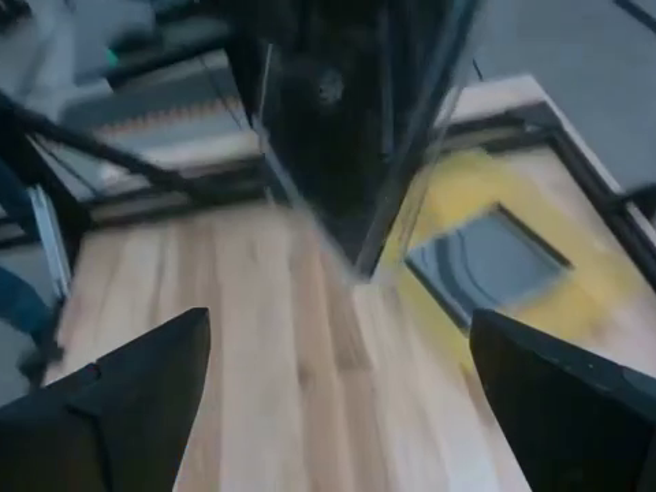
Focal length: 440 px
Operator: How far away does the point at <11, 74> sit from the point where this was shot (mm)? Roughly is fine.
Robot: 2954
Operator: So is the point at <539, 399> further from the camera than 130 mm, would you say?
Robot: no
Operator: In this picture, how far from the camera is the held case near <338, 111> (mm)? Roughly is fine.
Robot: 200
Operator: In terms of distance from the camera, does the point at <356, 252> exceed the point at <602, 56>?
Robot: no
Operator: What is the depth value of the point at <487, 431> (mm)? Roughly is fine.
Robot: 439
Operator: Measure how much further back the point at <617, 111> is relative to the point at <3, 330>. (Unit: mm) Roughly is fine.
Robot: 504
